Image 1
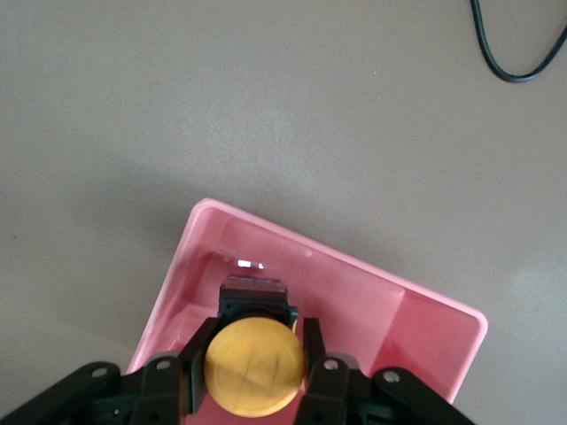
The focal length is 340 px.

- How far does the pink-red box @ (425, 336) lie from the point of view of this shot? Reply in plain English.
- From the lens, the pink-red box @ (425, 336) is about 0.190m away.
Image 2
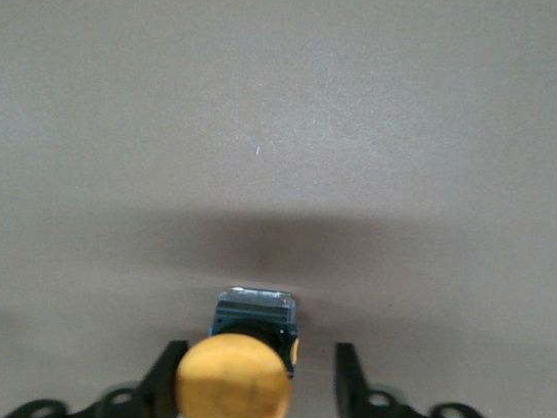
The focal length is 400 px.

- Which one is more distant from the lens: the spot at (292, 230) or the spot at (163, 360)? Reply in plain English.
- Ranking the spot at (292, 230) and the spot at (163, 360) by depth, the farther comes out as the spot at (292, 230).
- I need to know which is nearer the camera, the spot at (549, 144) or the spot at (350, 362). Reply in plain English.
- When the spot at (549, 144) and the spot at (350, 362) are compared by distance to the camera, the closer is the spot at (350, 362).
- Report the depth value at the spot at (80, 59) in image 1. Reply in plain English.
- Along the camera's viewing axis, the spot at (80, 59) in image 1 is 0.203m out.
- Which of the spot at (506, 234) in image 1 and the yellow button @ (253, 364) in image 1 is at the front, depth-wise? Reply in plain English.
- The nearer to the camera, of the spot at (506, 234) in image 1 and the yellow button @ (253, 364) in image 1, is the yellow button @ (253, 364) in image 1.
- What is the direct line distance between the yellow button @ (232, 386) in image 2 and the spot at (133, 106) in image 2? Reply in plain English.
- The spot at (133, 106) in image 2 lies at a distance from the yellow button @ (232, 386) in image 2 of about 0.146m.
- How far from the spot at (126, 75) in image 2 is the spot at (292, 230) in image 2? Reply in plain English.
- The real-world distance between the spot at (292, 230) in image 2 and the spot at (126, 75) in image 2 is approximately 0.115m.
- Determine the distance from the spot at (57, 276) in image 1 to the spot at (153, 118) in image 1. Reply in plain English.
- distance from the spot at (57, 276) in image 1 to the spot at (153, 118) in image 1 is roughly 0.116m
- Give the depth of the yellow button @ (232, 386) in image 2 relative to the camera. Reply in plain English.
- Along the camera's viewing axis, the yellow button @ (232, 386) in image 2 is 0.126m out.
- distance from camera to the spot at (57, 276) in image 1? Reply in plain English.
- From the look of it, the spot at (57, 276) in image 1 is 0.212m from the camera.
